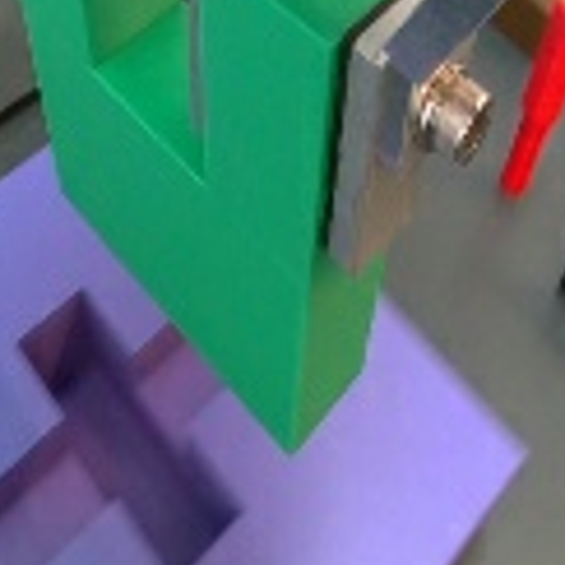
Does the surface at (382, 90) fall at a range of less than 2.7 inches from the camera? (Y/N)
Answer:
N
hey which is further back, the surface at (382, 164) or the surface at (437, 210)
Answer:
surface at (437, 210)
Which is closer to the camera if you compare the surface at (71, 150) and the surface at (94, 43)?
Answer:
surface at (94, 43)
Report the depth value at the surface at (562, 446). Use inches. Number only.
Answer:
14.2
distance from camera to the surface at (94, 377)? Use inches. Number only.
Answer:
13.4
